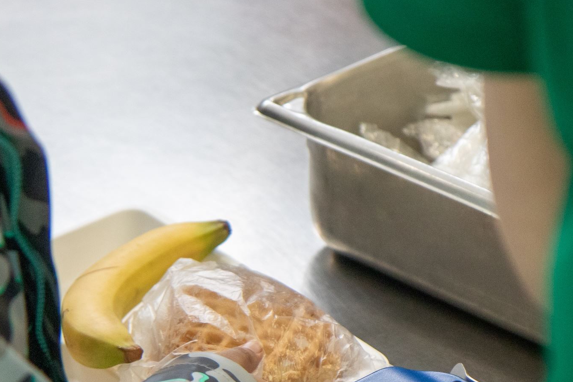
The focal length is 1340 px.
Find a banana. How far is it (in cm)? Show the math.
Pixel: (128, 289)
Endpoints: (68, 349), (221, 221)
Size in the image = √((221 − 68)² + (349 − 221)²) = 199 px
Physical size ≈ 17.9 cm
Distance = focal length × physical size / size in the image = 1340 × 17.9 / 199 = 120.5 cm
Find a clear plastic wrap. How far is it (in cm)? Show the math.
Pixel: (238, 322)
Endpoints: (132, 309), (387, 363)
Size in the image = √((387 − 132)² + (363 − 309)²) = 261 px
Physical size ≈ 21.6 cm
Distance = focal length × physical size / size in the image = 1340 × 21.6 / 261 = 110.9 cm
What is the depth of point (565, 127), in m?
0.65
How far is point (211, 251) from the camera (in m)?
1.26
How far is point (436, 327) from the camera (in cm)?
121.7
